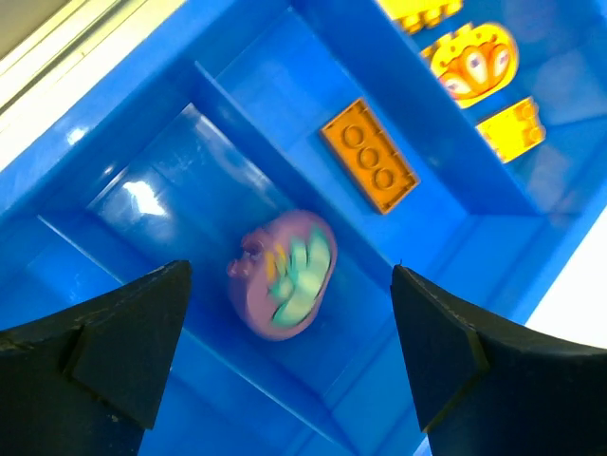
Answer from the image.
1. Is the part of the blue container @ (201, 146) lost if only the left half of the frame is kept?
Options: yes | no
no
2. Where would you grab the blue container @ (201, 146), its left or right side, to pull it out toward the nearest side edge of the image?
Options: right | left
left
